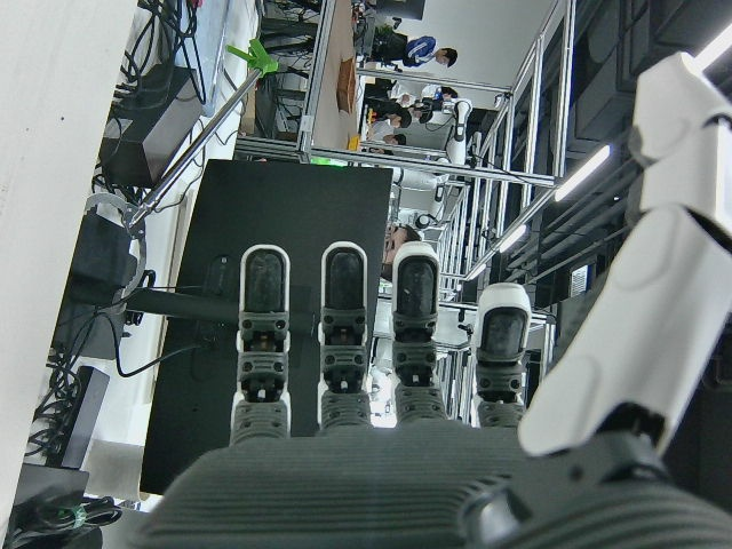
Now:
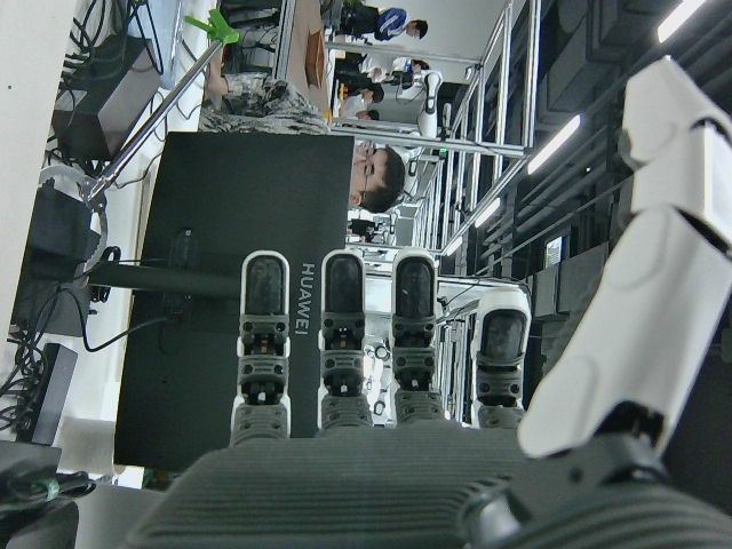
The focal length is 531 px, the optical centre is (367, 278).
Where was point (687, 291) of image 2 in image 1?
moved
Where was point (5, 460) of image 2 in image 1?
[34, 485]
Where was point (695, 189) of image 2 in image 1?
moved
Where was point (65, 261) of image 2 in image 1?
[104, 286]
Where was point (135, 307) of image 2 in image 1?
[169, 333]
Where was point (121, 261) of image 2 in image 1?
[157, 287]
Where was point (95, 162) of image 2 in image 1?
[136, 188]
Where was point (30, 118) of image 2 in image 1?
[79, 147]
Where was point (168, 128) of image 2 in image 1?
[207, 155]
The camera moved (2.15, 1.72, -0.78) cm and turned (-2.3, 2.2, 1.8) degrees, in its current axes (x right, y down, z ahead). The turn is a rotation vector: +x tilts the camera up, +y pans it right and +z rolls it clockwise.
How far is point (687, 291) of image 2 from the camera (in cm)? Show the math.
Same point in image 1: it moved, so can't triangulate
Depth by eye ≈ 8.5 cm
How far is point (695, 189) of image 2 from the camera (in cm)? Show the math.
Same point in image 1: it moved, so can't triangulate
Depth by eye ≈ 8.8 cm
